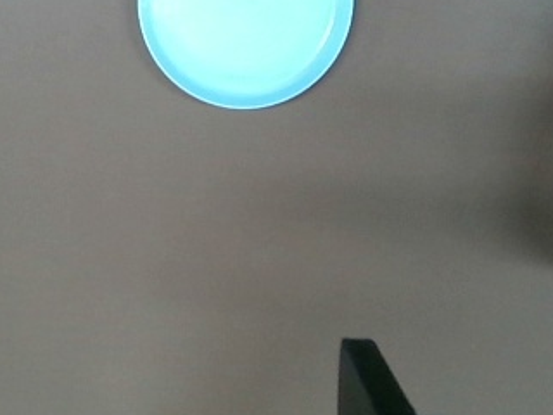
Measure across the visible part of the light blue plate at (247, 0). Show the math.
Real span ≈ 18.5 cm
Endpoints: (139, 0), (353, 0)
Span in the image = 353 - 139 = 214 px
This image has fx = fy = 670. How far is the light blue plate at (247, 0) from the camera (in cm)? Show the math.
Distance = focal length · real span / span in the image = 670 · 18.5 / 214 = 57.9 cm
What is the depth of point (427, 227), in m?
0.617
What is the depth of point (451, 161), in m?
0.606
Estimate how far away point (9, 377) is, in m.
0.676
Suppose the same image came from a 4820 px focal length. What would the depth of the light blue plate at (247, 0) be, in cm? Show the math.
Distance = focal length · real span / span in the image = 4820 · 18.5 / 214 = 416.7 cm
